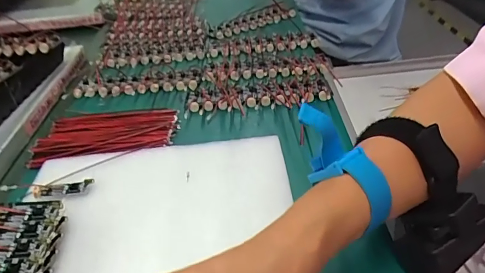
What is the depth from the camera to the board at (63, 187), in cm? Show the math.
Opposite edges: (31, 190), (93, 183)
Real size across the view ≈ 5.1 cm
Apparent size = sqrt((93 - 31)^2 + (190 - 183)^2) = 62 px
Focal length ≈ 400 px
Distance = focal length * real size / apparent size = 400 * 5.1 / 62 = 32.9 cm
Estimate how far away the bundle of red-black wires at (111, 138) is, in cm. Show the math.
Opposite edges: (32, 148), (177, 122)
Real size across the view ≈ 15.1 cm
Apparent size = sqrt((177 - 32)^2 + (148 - 122)^2) = 147 px
Distance = focal length * real size / apparent size = 400 * 15.1 / 147 = 41.1 cm
